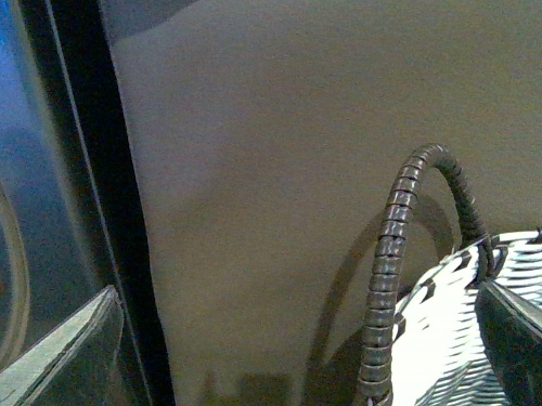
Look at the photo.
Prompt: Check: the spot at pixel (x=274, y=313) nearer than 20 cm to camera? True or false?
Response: false

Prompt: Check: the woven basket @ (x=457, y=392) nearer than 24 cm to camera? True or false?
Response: false

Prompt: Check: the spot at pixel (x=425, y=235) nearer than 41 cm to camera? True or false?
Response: true

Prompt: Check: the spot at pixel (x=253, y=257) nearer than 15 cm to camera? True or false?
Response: false

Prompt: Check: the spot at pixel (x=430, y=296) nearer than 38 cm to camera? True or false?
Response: true

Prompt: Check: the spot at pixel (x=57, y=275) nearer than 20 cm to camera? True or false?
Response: false

